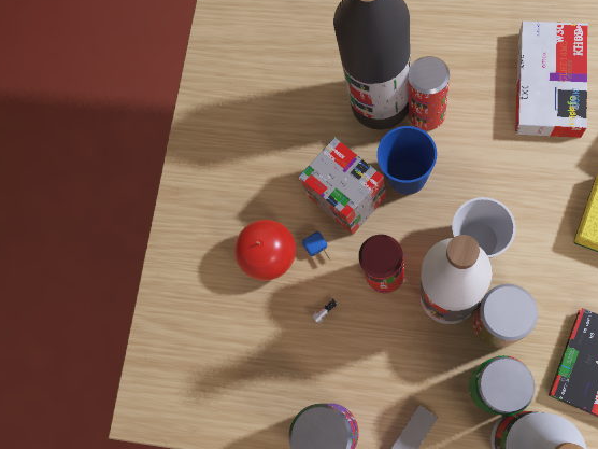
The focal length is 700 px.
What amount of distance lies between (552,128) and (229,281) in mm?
493

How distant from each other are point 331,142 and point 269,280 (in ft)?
0.70

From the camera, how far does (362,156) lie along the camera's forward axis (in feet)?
3.30

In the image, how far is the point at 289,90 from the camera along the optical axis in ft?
3.44

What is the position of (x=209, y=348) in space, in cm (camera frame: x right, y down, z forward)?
(-12.3, 16.9, 97.5)

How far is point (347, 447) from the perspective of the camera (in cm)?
81.1

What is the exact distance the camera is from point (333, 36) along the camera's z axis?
41.72 inches

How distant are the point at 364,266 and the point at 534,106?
343 millimetres

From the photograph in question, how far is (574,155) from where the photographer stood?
958 mm

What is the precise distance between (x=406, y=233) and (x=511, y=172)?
170mm

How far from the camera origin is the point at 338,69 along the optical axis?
1.04 meters

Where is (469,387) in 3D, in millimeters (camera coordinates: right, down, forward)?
(217, 206, 890)

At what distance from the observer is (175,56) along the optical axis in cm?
211.2

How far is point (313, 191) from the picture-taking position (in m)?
0.91

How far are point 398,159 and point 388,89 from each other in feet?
0.43

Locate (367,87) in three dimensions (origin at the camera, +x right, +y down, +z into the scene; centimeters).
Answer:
(8.6, -17.2, 87.8)

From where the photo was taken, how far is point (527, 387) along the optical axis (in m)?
0.78
